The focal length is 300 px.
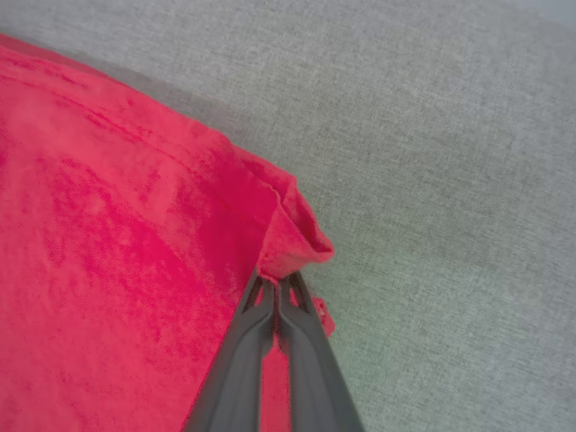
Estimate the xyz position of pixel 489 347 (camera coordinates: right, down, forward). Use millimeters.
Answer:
(84, 55, 122)

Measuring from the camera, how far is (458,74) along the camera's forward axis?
0.132 m

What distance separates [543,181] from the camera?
0.125 metres

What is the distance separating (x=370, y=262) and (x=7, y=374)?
0.546 feet

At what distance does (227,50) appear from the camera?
0.458 feet

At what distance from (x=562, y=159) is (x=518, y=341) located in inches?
3.06

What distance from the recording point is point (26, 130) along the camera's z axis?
122 mm

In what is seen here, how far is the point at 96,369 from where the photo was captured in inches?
4.52

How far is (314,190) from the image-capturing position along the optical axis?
13.1cm

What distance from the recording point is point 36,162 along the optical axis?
0.121 metres

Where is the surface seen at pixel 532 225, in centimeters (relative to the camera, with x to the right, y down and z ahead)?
(10.0, 0.4, 12.3)

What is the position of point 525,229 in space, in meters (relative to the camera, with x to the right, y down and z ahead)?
(0.097, 0.006, 0.124)

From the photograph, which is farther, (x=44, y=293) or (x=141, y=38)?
(x=141, y=38)

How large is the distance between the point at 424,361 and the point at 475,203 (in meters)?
0.070

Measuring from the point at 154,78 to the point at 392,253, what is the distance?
0.443 feet

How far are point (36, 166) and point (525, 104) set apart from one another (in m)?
0.209

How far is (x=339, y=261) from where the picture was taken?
0.420ft

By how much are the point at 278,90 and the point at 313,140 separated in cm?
2.8

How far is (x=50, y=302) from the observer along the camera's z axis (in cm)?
11.7

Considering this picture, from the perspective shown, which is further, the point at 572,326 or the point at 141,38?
the point at 141,38
